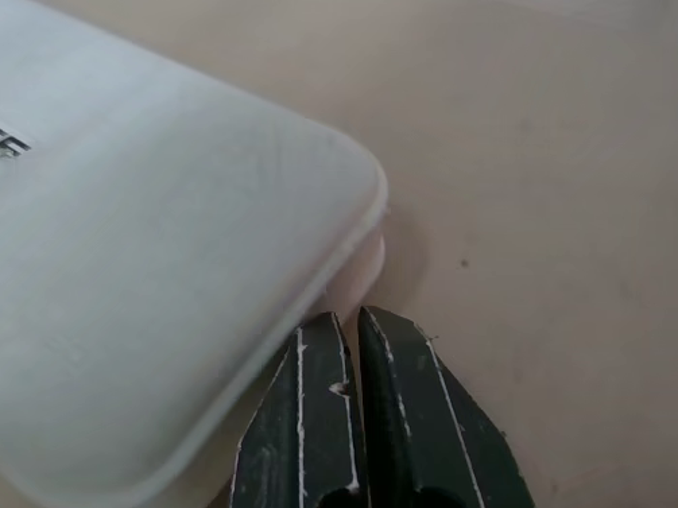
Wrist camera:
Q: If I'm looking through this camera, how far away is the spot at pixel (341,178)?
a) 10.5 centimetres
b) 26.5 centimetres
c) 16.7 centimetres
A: a)
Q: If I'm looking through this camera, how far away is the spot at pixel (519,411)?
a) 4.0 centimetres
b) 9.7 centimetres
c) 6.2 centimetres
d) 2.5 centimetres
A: b)
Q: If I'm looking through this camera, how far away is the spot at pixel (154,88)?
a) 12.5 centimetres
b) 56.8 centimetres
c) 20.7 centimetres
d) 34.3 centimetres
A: a)
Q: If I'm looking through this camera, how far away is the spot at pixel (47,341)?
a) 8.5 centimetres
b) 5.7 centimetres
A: a)
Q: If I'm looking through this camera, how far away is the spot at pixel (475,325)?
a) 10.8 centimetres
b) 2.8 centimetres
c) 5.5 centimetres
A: a)
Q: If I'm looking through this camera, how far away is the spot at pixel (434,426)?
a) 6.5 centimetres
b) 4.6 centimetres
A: a)
